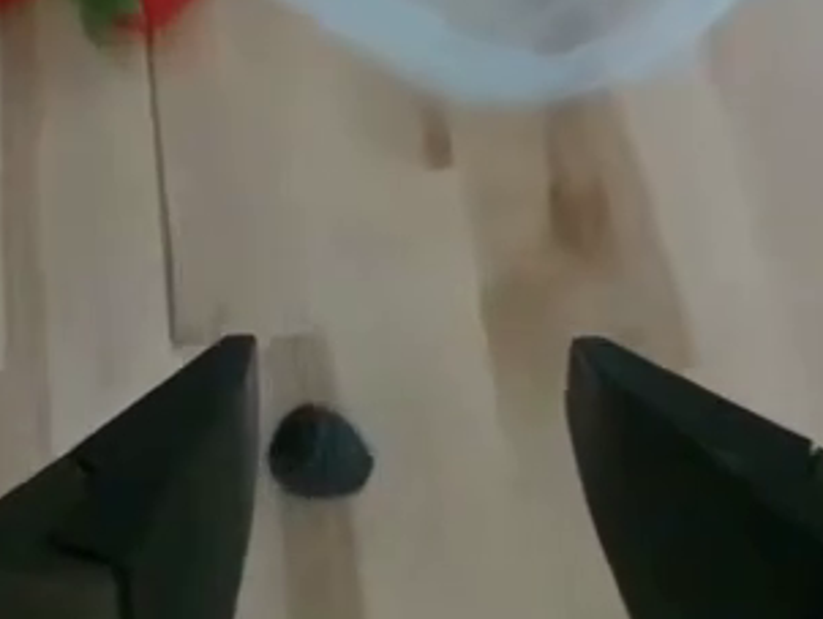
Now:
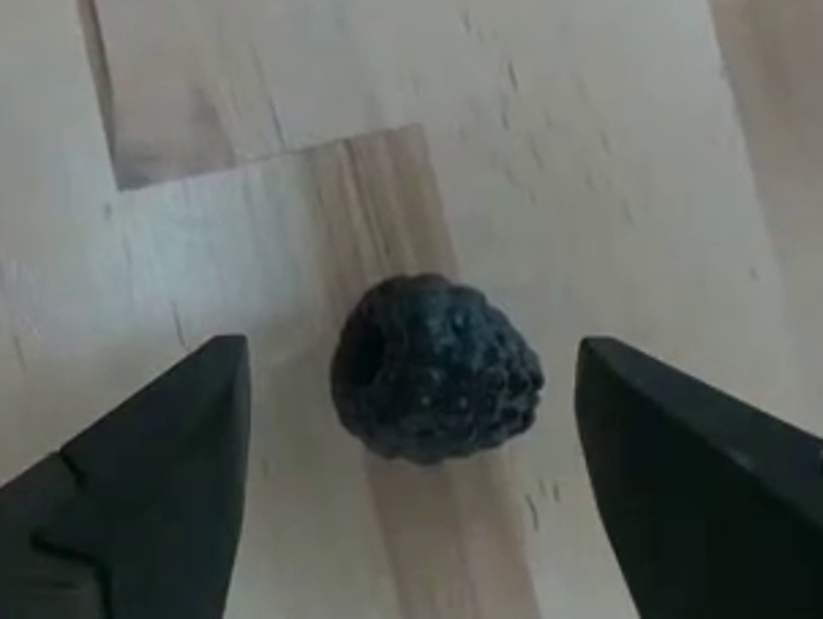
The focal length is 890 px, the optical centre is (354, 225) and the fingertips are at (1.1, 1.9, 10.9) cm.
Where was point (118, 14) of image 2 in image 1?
[184, 261]
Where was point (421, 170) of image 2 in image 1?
[325, 355]
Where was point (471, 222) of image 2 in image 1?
[349, 383]
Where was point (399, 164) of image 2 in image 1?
[314, 351]
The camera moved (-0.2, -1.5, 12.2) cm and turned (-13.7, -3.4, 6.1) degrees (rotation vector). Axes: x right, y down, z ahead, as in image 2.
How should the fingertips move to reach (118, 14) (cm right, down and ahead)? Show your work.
In image 1: (184, 261)
Lens distortion: small
Without the rotation = (184, 261) rotated by (13.7, 3.4, -6.1) degrees = (229, 62)
Parallax in x = 229 - 118 = 111 px
Pixels from centre = 229 - 354 = -125 px
Depth = (focal length × move right - pixels from centre × move ahead) / parallax = (890 × (-0.2) - (-125) × 12.2) / 111 = (-178 - (-1525)) / 111 = 1347 / 111 = 12.1 cm
Right of the camera = (x - centre x) × depth / focal length = (118 - 354) × 12.1 / 890 = -3.2 cm
Down from the camera = (y - centre y) × depth / focal length = (14 - 225) × 12.1 / 890 = -2.9 cm
Offset = (right, down, depth) - fingertips = (-3.2, -2.9, 12.1) - (1.1, 1.9, 10.9) = (-4.3, -4.8, 1.2) cm
Would the fingertips close on that exact spot? no
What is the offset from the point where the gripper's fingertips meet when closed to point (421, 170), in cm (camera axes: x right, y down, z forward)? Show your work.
In image 1: (325, 355)
Lens distortion: small
Without the rotation = (325, 355) rotated by (13.7, 3.4, -6.1) degrees = (381, 141)
Parallax in x = 381 - 421 = -40 px
Pixels from centre = 381 - 354 = 27 px
Depth = (focal length × move right - pixels from centre × move ahead) / parallax = (890 × (-0.2) - 27 × 12.2) / (-40) = (-178 - 329.4) / (-40) = -507.4 / (-40) = 12.7 cm
Right of the camera = (x - centre x) × depth / focal length = (421 - 354) × 12.7 / 890 = 1.0 cm
Down from the camera = (y - centre y) × depth / focal length = (170 - 225) × 12.7 / 890 = -0.8 cm
Offset = (right, down, depth) - fingertips = (1.0, -0.8, 12.7) - (1.1, 1.9, 10.9) = (-0.1, -2.7, 1.8) cm
Would the fingertips close on that exact spot? no
